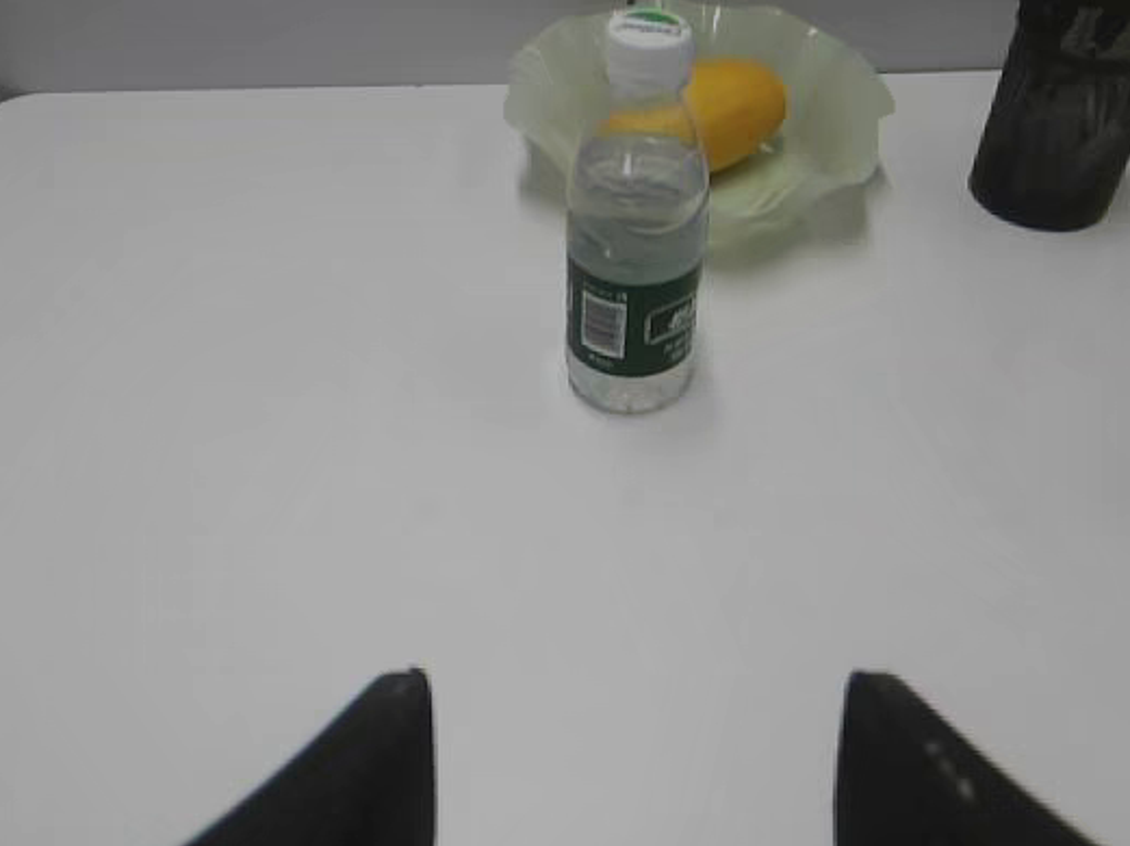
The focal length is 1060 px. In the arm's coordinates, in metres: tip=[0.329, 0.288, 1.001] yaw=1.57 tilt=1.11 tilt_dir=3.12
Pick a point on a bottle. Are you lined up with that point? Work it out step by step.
Bottle: at (640, 176)
Going straight down, the gripper lands: below the picture
Error right in the picture ~ 0.012 m
Error up in the picture ~ 0.290 m
Picture right, in the arm's axes = (cos(yaw), sin(yaw)) = (cos(1.57), sin(1.57)) = (0.001, 1.000)
Picture up, in the arm's axes = (-sin(yaw), cos(yaw)) = (-1.000, 0.001)
Move = error right * picture right + error up * picture up = 0.012 * (0.001, 1.000) + 0.290 * (-1.000, 0.001) = (-0.290, 0.012) m
Target = tip + move = (0.329, 0.288) + (-0.290, 0.012) = (0.039, 0.300) m
Distance to move = sqrt((-0.290)**2 + 0.012**2) = 0.290 m
Lined up (within 0.02 m)? 0.290 >= 0.02, so no
